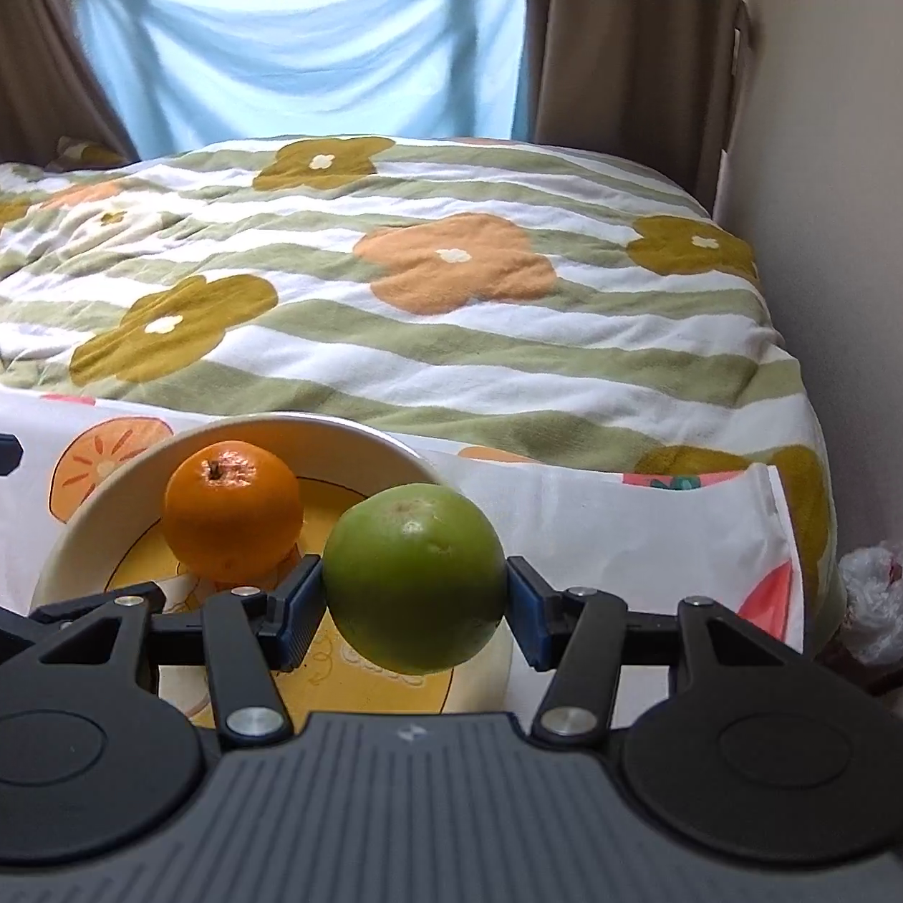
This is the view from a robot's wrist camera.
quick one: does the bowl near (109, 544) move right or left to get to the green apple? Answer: right
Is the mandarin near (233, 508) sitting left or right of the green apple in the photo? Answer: left
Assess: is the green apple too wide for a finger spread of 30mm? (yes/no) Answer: yes
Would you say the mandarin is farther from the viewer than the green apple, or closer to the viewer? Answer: farther
